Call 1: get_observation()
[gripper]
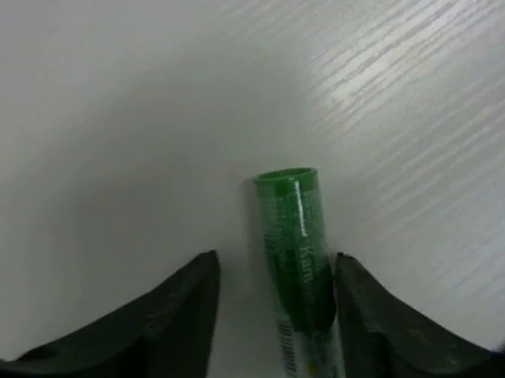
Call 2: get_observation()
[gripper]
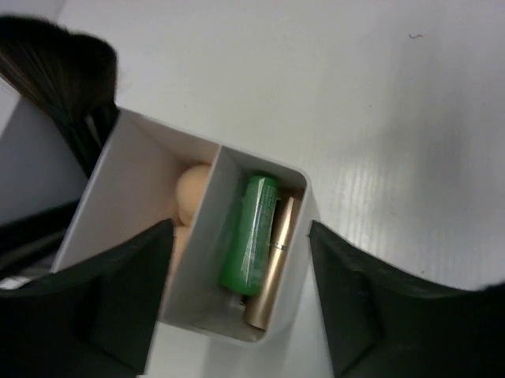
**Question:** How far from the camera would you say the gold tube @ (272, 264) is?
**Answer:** 18.0 centimetres

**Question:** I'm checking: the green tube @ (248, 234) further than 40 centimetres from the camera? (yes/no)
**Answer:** no

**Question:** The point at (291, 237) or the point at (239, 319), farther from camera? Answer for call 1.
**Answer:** the point at (239, 319)

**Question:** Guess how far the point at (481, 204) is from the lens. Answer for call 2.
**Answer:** 20.1 centimetres

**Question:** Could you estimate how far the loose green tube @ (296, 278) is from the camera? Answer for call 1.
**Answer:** 13.2 centimetres

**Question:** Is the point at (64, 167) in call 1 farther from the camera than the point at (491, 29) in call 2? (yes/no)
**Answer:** no

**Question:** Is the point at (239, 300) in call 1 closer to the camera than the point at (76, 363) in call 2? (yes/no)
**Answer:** no

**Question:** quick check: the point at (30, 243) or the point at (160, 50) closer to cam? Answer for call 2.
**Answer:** the point at (30, 243)

